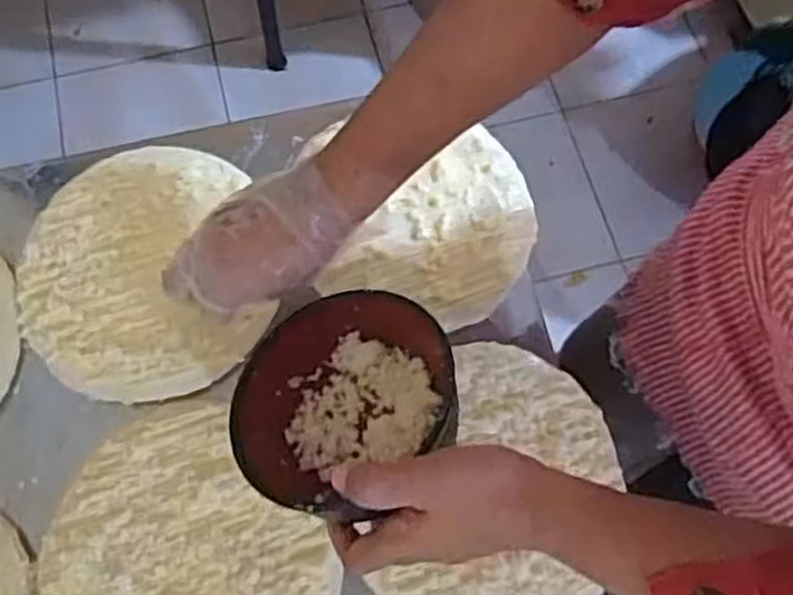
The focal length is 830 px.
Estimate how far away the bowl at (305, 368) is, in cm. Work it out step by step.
Edges: (346, 290), (346, 524)
True size ≈ 15.2 cm
Apparent size = 524 − 290 = 234 px
Depth = focal length × true size / apparent size = 830 × 15.2 / 234 = 53.9 cm
